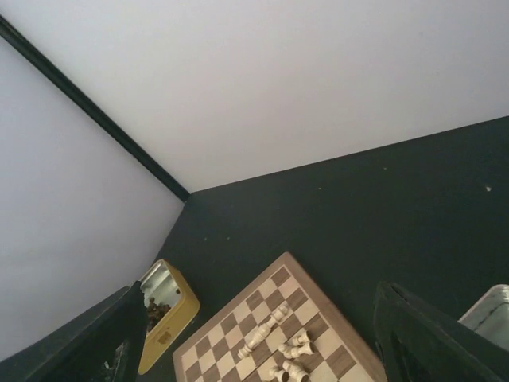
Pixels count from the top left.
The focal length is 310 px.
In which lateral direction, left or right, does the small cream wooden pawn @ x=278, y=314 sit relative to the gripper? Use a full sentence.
To reach the small cream wooden pawn @ x=278, y=314, the hand has to go right.
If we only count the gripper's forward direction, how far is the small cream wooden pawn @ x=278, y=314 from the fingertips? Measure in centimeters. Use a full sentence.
The axial distance from the jaws to the small cream wooden pawn @ x=278, y=314 is 28.1cm.
